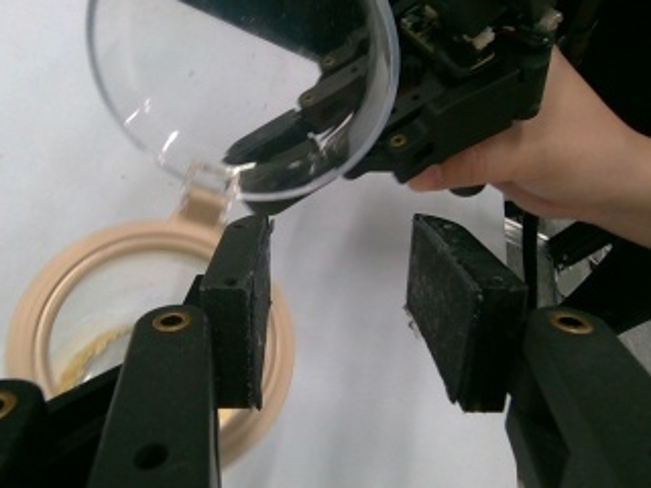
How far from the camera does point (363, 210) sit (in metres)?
0.308

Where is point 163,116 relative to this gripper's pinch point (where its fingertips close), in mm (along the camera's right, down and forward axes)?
(-49, -38, 12)

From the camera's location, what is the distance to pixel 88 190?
23.8cm

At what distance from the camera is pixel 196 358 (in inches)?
2.49

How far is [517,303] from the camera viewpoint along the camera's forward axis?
7.5 cm

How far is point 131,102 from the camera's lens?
0.384ft

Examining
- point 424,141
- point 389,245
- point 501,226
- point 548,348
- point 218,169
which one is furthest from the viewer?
point 501,226

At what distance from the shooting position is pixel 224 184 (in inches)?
5.61

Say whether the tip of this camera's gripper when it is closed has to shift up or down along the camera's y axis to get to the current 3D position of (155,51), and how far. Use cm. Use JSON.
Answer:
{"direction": "up", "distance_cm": 5.3}

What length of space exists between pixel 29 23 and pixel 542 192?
333 mm

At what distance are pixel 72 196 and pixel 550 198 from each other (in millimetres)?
251

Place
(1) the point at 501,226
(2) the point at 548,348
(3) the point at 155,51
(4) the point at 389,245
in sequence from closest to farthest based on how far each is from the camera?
(2) the point at 548,348, (3) the point at 155,51, (4) the point at 389,245, (1) the point at 501,226

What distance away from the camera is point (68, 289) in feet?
0.404

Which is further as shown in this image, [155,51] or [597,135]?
[597,135]

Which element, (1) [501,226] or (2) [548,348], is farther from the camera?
(1) [501,226]

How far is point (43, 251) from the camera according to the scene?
0.696 ft

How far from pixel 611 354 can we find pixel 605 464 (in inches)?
0.83

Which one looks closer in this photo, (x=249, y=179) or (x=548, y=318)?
(x=548, y=318)

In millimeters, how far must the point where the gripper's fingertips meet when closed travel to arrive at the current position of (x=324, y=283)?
155

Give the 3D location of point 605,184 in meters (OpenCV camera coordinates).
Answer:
(0.133, -0.029, 0.219)

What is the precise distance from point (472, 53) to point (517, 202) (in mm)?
120

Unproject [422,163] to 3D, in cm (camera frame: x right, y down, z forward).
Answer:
(3.8, -3.2, 17.9)

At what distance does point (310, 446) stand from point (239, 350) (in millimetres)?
160

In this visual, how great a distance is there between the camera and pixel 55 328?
118mm

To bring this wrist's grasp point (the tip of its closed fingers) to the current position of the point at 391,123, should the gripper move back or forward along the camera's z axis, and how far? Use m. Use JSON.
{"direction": "forward", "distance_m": 0.059}

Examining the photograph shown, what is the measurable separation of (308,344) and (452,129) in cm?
13.5

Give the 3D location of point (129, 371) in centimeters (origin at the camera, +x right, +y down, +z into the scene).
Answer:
(-2.8, 1.8, 6.0)
